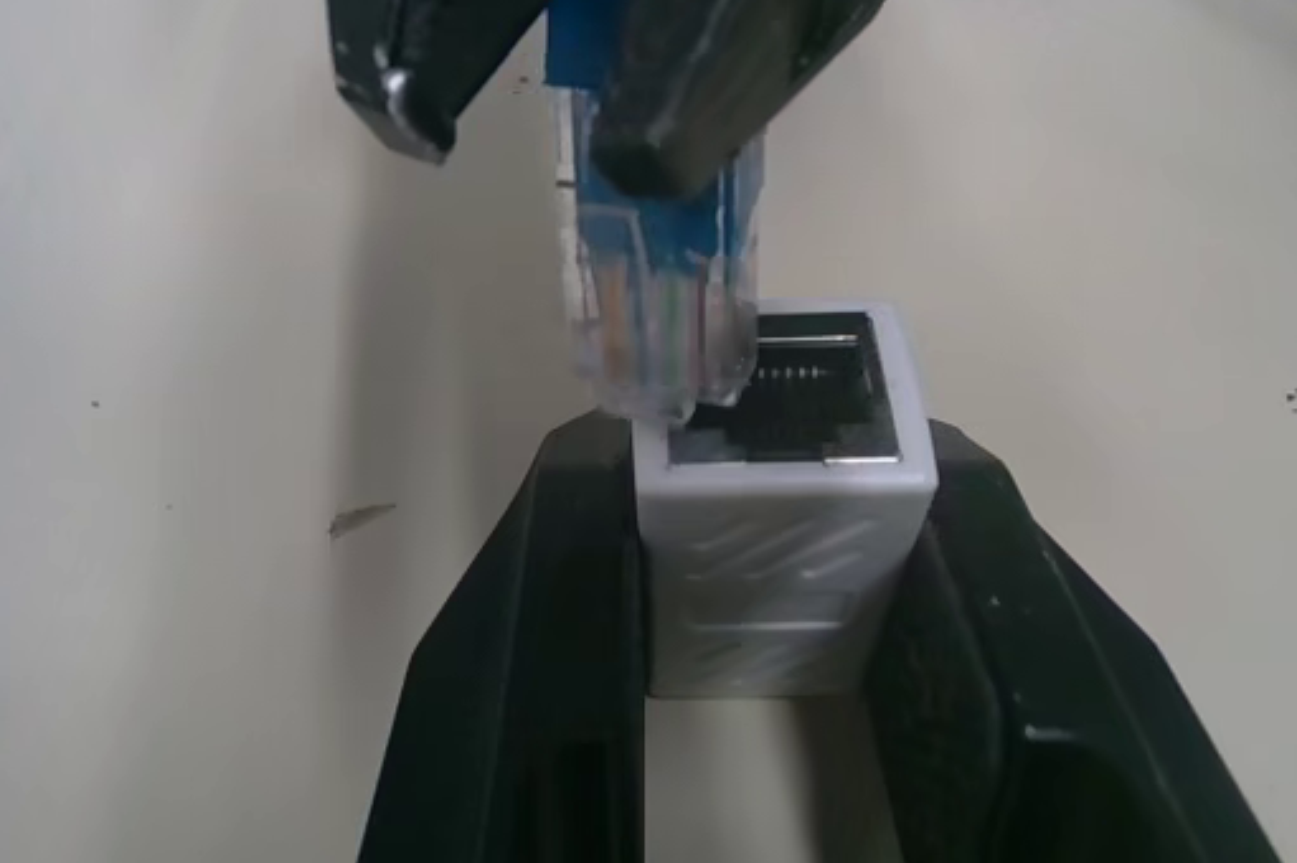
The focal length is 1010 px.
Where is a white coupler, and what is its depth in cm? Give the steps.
Pixel: (785, 493)
Edges: (635, 511), (932, 492)
Size in the image = sqrt((932 - 635)**2 + (511 - 492)**2) = 298 px
Real size ~ 2.0 cm
Depth = focal length * real size / size in the image = 1010 * 2.0 / 298 = 6.8 cm
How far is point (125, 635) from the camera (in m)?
0.10
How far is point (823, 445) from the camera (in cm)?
7.0
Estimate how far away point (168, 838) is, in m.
0.09
